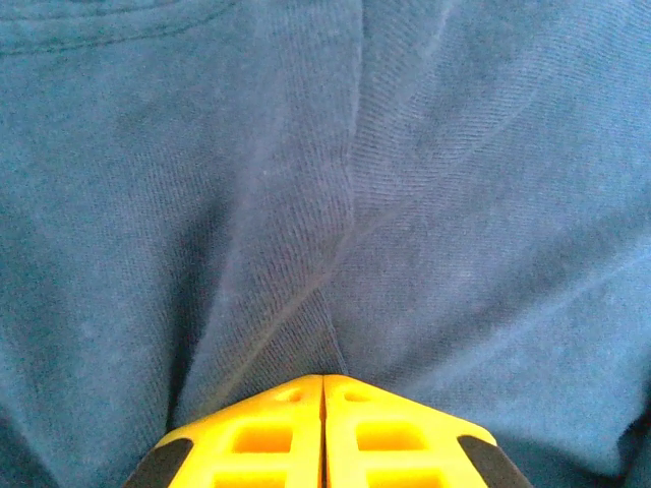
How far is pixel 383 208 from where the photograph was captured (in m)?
0.09

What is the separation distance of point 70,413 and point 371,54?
8.9 cm

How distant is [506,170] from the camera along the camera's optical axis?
0.09 meters

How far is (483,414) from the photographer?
4.17 inches

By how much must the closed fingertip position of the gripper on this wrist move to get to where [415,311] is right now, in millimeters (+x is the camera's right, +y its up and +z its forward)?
(22, 19, 3)

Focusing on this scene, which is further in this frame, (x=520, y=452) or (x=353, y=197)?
(x=520, y=452)

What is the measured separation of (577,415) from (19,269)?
5.68 inches

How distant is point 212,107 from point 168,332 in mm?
45

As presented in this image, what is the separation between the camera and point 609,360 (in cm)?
11.2

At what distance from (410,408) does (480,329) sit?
1.49 inches

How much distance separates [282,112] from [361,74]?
1.6 centimetres

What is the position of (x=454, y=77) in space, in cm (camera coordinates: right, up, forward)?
(2.8, 3.4, 8.1)

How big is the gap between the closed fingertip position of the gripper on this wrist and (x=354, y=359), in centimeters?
1.1

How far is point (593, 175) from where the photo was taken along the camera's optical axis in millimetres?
99

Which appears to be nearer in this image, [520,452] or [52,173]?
[52,173]

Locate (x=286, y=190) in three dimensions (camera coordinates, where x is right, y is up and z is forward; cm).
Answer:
(-0.6, 1.0, 7.4)

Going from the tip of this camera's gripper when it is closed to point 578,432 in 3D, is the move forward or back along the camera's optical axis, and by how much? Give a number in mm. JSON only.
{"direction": "forward", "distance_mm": 25}

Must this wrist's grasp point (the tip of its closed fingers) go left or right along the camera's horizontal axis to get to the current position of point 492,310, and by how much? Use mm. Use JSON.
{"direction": "right", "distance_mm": 43}

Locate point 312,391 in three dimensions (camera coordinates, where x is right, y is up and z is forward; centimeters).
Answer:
(-0.1, -2.9, 7.9)

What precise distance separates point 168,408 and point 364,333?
0.05 meters

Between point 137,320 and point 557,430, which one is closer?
point 137,320

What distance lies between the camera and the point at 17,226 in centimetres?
7.2

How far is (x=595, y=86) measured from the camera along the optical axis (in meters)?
0.09

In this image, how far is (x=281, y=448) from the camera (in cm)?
7.1

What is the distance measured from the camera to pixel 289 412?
7.2 centimetres
